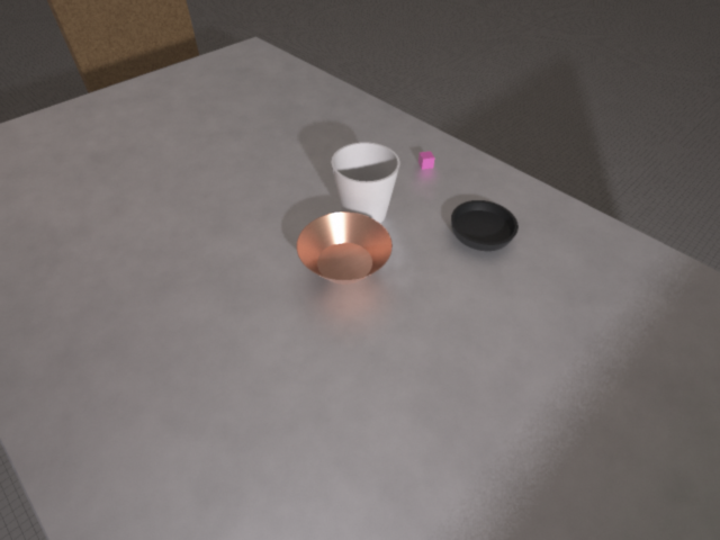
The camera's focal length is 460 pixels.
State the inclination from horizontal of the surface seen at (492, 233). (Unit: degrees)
0°
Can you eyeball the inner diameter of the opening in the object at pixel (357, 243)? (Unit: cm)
11.7 cm
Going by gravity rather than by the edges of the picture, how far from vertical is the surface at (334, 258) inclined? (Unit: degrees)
90°
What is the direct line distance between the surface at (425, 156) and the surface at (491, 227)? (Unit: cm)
16.8 cm
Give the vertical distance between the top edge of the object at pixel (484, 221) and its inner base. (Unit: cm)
1.3 cm
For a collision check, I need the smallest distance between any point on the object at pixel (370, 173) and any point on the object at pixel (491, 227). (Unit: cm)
8.9 cm
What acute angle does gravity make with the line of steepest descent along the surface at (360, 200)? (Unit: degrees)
9°
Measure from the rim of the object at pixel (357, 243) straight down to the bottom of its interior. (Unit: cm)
3.3 cm
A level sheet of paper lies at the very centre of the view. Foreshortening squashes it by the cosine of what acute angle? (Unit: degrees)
42°
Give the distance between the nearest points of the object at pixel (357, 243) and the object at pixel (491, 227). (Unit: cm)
10.3 cm
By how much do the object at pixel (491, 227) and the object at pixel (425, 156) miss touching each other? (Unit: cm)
10.9 cm
